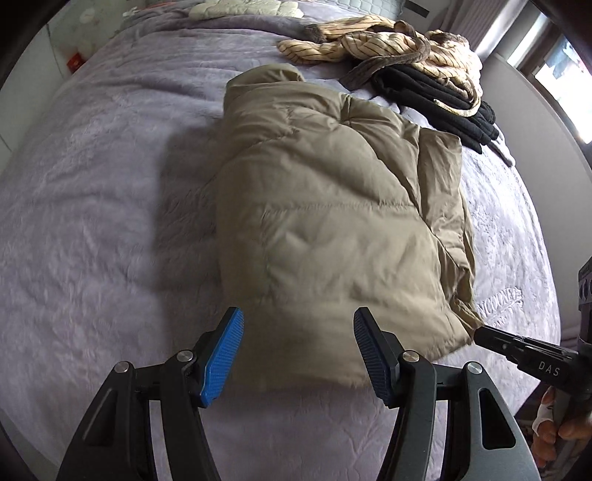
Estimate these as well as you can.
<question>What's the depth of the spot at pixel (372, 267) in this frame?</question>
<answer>14.4 centimeters.</answer>
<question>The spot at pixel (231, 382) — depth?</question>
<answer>18.7 centimeters from the camera.</answer>
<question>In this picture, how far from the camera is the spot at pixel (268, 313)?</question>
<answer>Around 13.5 centimeters.</answer>
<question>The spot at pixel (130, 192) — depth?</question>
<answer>I'd estimate 24.2 centimeters.</answer>
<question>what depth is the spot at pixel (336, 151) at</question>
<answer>I'd estimate 16.1 centimeters.</answer>
